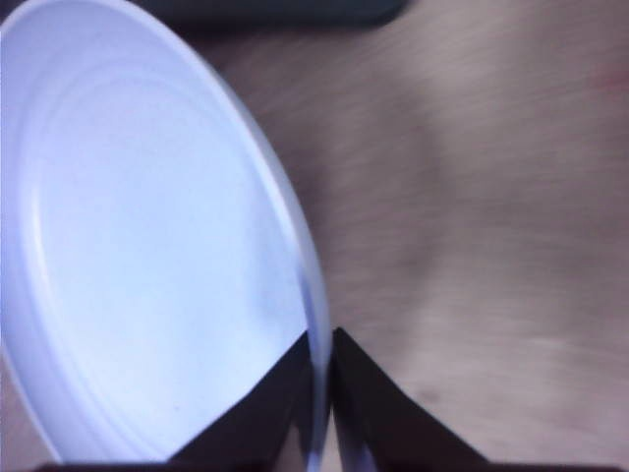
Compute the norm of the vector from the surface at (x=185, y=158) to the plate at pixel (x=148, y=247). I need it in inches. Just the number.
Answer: 1.9
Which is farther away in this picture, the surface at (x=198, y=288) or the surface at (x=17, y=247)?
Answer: surface at (x=17, y=247)
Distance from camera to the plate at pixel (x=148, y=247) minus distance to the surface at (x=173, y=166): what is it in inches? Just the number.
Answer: 0.9
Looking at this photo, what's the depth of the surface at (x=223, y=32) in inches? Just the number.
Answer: 7.7
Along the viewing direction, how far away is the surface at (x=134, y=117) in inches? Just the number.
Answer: 6.1
